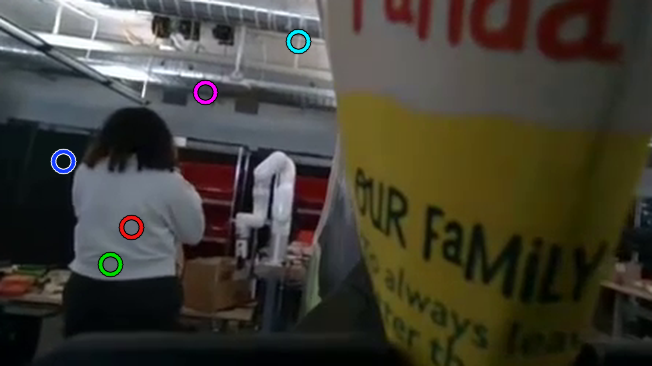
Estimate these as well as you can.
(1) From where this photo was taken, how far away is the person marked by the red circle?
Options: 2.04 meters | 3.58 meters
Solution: 2.04 meters
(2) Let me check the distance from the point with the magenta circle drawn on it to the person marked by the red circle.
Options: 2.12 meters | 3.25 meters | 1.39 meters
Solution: 3.25 meters
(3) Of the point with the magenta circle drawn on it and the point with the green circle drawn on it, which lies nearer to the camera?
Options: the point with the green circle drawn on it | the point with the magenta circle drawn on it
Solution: the point with the green circle drawn on it
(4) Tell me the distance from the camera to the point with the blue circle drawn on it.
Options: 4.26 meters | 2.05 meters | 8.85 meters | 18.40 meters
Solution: 4.26 meters
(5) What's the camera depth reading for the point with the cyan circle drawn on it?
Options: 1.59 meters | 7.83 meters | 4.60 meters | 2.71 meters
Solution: 4.60 meters
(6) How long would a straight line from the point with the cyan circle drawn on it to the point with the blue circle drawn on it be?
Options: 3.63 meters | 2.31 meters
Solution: 2.31 meters
